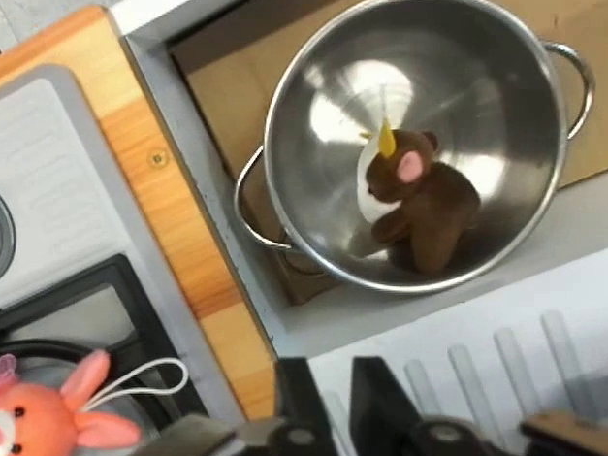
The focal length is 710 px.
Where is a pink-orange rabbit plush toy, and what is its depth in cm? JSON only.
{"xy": [6, 430], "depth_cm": 25.1}
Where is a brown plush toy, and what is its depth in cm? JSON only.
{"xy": [411, 180], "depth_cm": 30.0}
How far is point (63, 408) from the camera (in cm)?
26.3
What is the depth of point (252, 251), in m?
0.338
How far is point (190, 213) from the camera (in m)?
0.279
